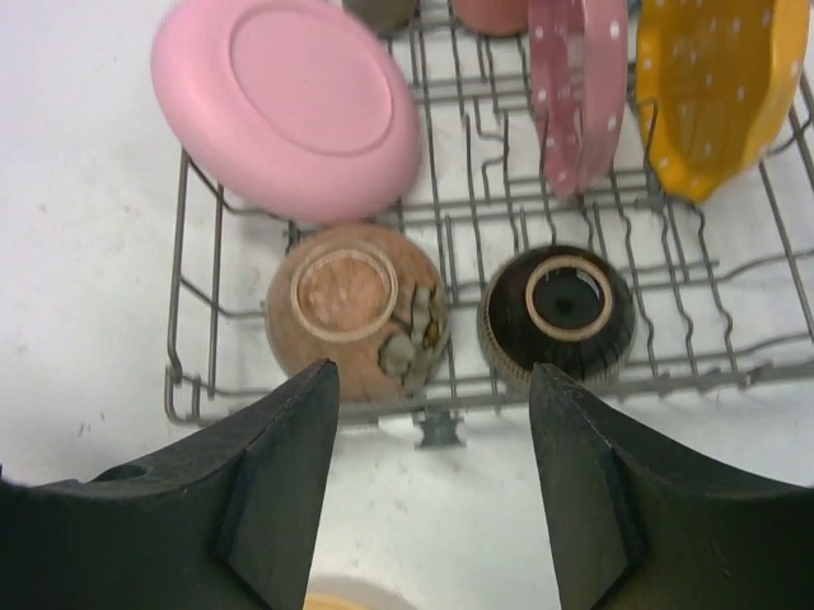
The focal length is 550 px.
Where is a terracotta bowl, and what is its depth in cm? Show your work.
Pixel: (355, 291)
Edge pixels: (266, 319), (446, 307)
Span in pixels = √((446 − 266)² + (319 − 307)²) = 180 px
Real span ≈ 11.6 cm
Depth = focal length × real span ÷ span in pixels = 550 × 11.6 ÷ 180 = 35.4 cm
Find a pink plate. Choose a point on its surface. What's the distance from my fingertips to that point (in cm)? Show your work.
Where the fingertips would meet: at (432, 372), depth ≈ 14.9 cm
Pink plate: at (277, 79), depth ≈ 37.0 cm
Forward = object depth − fingertip depth = 37.0 − 14.9 = 22.1 cm
Right of the fingertips ≈ -10.9 cm
Down from the fingertips ≈ -17.0 cm
Total distance = √(forward² + right² + down²) = √(22.1² + (-10.9)² + (-17.0)²) = 29.9 cm
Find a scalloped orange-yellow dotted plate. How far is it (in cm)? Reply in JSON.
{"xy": [723, 47], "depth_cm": 34.8}
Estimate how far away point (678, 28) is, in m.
0.411
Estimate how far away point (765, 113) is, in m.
0.295
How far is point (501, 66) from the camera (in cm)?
48.4
